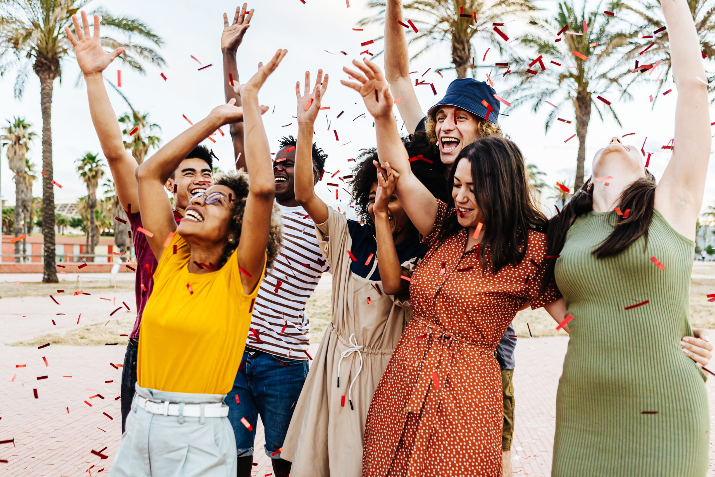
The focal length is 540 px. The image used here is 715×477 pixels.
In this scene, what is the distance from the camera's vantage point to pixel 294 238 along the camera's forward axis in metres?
3.55

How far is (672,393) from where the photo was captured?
6.98 ft

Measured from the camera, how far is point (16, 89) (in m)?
19.3

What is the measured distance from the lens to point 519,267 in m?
2.50

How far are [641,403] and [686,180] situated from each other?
3.12 feet

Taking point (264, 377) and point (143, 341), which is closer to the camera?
point (143, 341)

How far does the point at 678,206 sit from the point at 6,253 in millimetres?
70120

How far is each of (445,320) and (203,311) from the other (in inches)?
42.8

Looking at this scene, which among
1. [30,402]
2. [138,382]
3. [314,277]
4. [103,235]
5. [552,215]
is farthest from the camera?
[103,235]

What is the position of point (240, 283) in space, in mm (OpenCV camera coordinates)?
(-532, 204, 2451)

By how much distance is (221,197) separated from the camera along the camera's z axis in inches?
106

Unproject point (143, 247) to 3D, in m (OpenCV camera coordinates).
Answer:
(-1.22, 0.05, 3.07)

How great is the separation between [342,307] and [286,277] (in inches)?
28.1

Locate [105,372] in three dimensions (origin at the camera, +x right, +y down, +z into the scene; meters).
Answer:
(-4.05, 2.15, 8.68)

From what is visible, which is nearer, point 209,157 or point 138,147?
point 209,157

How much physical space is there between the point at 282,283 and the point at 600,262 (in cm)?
194

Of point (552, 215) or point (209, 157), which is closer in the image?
point (552, 215)

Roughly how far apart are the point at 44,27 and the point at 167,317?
19.9 metres

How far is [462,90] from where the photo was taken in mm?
3287

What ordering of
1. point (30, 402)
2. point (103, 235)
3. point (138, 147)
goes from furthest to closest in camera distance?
point (103, 235), point (138, 147), point (30, 402)

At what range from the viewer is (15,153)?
38875 mm

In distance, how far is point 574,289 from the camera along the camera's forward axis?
234cm

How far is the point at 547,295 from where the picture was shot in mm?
2564
